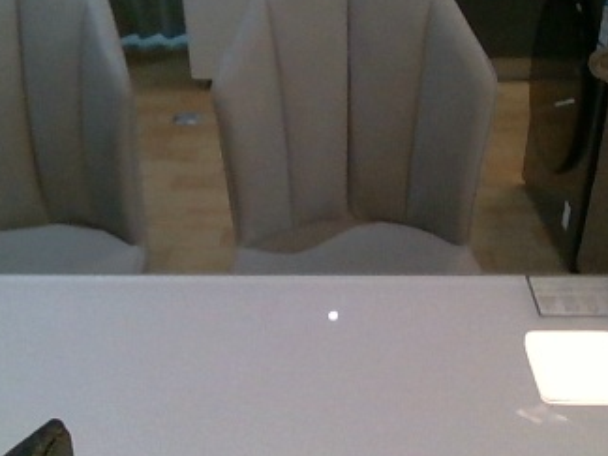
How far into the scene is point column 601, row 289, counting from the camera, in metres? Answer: Approximately 0.769 metres.
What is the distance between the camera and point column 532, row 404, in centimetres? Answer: I'd say 62.1 centimetres.
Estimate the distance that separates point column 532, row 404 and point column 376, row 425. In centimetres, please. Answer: Straight line: 13.6 centimetres.
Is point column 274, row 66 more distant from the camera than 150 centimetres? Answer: no
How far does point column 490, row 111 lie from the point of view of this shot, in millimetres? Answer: That's 1068 millimetres.
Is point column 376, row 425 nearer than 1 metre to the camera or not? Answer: yes
